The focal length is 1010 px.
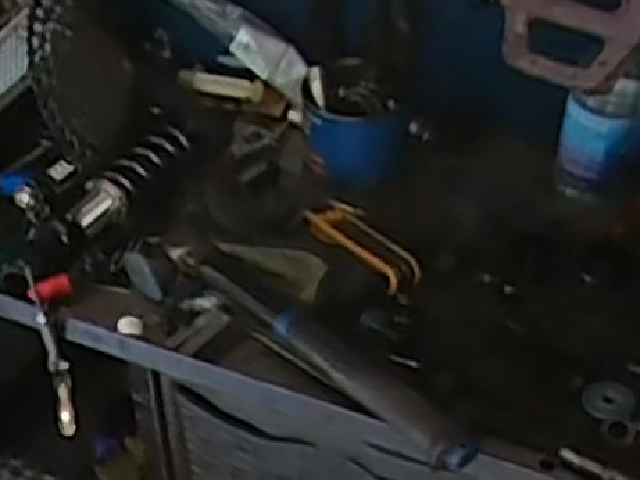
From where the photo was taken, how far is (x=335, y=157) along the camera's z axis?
98.1cm

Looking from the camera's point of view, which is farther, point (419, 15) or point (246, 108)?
point (246, 108)

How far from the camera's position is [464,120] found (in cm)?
106.5

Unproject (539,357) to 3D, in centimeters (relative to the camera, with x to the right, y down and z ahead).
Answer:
(17.3, 9.4, 82.5)

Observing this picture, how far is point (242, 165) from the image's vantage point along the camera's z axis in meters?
1.057

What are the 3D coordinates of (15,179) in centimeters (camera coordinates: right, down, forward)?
(-29.6, -5.9, 96.0)

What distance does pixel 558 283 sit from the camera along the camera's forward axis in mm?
901

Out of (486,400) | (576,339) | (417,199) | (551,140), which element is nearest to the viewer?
(486,400)

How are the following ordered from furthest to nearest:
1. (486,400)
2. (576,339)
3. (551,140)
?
(551,140), (576,339), (486,400)

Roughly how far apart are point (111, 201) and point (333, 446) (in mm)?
322

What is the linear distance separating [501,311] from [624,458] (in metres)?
0.176

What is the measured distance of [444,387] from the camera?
773 mm

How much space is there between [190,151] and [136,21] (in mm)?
219

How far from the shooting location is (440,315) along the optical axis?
0.863 m

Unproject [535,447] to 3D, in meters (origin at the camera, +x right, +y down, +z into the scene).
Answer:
(0.155, 0.151, 0.750)

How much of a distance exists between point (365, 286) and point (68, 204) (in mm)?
301

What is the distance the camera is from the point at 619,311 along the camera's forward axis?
87.8cm

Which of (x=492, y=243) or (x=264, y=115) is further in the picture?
(x=264, y=115)

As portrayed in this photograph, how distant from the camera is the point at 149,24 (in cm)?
114.8

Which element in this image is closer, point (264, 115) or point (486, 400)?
point (486, 400)

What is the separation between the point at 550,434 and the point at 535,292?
168 millimetres

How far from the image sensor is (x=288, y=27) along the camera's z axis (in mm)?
1102

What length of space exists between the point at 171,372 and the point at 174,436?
112 mm
